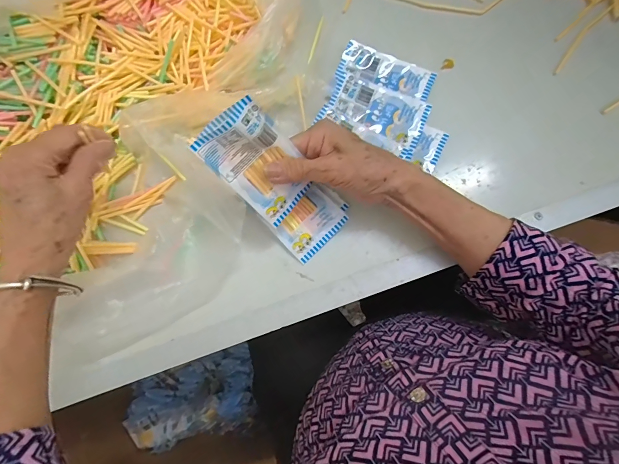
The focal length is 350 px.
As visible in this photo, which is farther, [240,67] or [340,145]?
[240,67]

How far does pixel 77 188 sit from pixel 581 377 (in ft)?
1.28

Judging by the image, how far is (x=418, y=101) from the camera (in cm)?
37.2

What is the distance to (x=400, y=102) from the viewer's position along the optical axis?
1.236 ft

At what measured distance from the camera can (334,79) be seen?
38.0 centimetres

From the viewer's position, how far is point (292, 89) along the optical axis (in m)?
0.37

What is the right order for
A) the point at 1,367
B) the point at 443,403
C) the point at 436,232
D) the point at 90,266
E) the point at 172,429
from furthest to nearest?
the point at 172,429 > the point at 90,266 > the point at 436,232 > the point at 443,403 > the point at 1,367

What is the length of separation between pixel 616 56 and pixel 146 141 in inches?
20.97

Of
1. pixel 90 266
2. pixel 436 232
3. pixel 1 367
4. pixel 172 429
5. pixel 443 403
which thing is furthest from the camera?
pixel 172 429

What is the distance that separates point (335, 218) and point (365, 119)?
0.12 meters

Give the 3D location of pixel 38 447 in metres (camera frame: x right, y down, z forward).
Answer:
(-0.173, 0.138, 0.222)

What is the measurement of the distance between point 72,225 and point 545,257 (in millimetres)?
371

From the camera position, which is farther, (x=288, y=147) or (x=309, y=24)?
(x=309, y=24)

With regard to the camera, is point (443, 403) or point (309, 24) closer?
point (443, 403)

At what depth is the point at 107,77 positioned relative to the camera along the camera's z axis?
1.247 ft

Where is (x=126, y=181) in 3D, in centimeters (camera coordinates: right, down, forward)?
(-20.3, -5.7, 38.6)

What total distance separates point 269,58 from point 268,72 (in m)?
0.01

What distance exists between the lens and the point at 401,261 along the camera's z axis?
0.35 metres

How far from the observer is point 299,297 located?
0.35 meters

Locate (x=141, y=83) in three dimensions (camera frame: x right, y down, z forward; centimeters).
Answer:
(-19.0, -16.8, 39.4)

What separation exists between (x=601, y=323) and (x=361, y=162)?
0.22 metres

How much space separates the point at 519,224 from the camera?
30.0 centimetres

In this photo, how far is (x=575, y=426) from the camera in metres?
0.20
